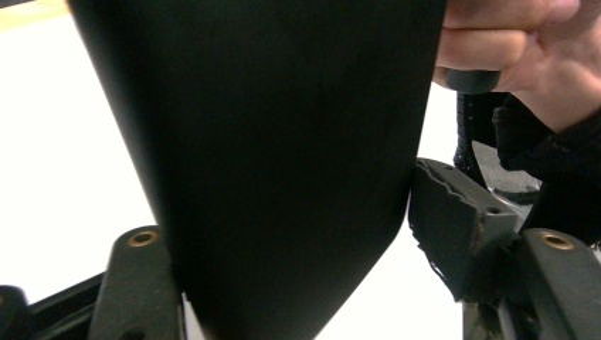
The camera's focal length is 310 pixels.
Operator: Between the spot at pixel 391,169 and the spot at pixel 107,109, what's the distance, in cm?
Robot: 28.1 cm
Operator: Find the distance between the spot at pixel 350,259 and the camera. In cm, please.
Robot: 9.0 cm
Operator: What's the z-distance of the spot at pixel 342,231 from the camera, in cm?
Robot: 8.1 cm
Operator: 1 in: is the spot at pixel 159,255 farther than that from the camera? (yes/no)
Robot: yes
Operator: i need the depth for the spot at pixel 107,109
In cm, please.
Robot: 27.7 cm
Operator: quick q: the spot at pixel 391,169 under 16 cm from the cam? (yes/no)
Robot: yes
